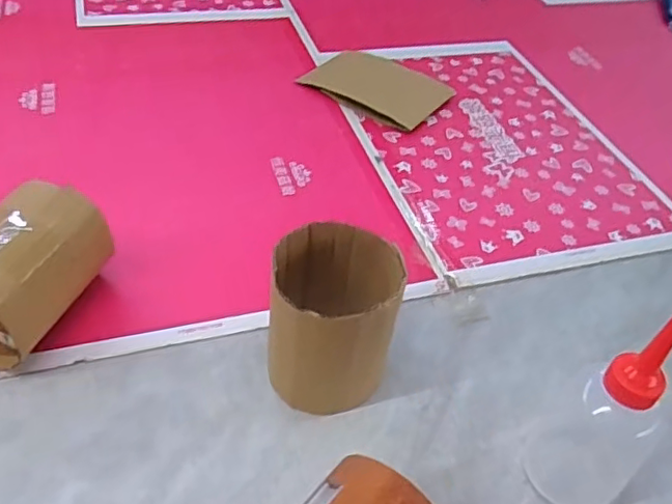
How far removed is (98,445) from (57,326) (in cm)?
10.3

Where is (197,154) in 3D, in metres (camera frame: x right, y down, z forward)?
(-0.140, -0.099, 0.627)

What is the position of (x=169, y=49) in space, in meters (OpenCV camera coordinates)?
(-0.213, -0.260, 0.794)

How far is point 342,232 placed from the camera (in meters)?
0.42

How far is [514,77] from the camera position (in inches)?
32.34

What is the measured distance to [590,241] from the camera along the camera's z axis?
0.60 m

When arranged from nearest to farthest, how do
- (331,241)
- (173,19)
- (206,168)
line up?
(331,241), (206,168), (173,19)

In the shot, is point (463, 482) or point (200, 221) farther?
point (200, 221)

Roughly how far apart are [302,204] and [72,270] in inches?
8.88

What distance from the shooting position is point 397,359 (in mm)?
483

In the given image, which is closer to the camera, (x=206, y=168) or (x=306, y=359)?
(x=306, y=359)

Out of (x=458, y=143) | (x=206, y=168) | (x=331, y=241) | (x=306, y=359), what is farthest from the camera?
(x=458, y=143)

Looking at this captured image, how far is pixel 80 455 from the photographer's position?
1.306 ft

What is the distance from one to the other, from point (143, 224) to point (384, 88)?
344mm

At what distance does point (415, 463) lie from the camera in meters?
0.42

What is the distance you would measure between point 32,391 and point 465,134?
0.51m

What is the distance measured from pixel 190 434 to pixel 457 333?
0.22 m

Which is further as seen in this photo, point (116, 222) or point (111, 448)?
point (116, 222)

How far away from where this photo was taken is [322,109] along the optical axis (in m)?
0.71

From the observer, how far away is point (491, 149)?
69.1cm

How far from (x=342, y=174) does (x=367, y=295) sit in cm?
21.4

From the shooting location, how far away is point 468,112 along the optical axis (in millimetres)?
744

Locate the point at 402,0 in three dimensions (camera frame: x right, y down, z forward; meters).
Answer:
(0.105, -0.394, 0.971)
